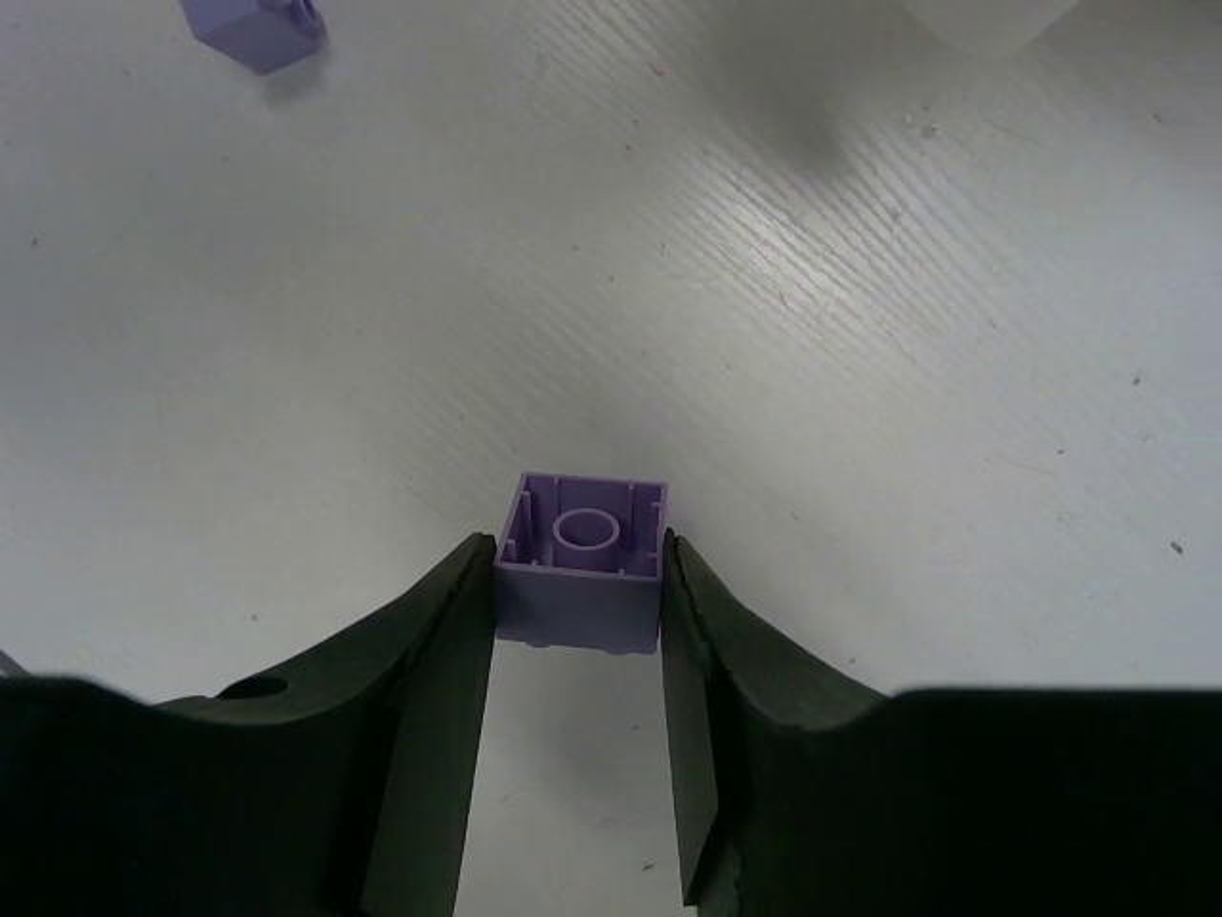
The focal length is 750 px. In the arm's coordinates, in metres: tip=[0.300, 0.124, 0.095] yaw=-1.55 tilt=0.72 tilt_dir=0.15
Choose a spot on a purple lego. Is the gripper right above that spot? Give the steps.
Purple lego: at (579, 554)
Going straight down, the gripper lands at: (580, 552)
Offset right in the picture: about 0.001 m
Offset up in the picture: about 0.001 m
Picture right, in the arm's axes = (cos(yaw), sin(yaw)) = (cos(-1.55), sin(-1.55)) = (0.021, -1.000)
Picture up, in the arm's axes = (-sin(yaw), cos(yaw)) = (1.000, 0.021)
Move = offset right * picture right + offset up * picture up = 0.001 * (0.021, -1.000) + 0.001 * (1.000, 0.021) = (0.001, -0.001) m
New position = tip + move = (0.300, 0.124) + (0.001, -0.001) = (0.301, 0.123) m
Distance to move = sqrt(0.001^2 + (-0.001)^2) = 0.001 m
Lined up (within 0.02 m)? 0.001 < 0.02, so yes
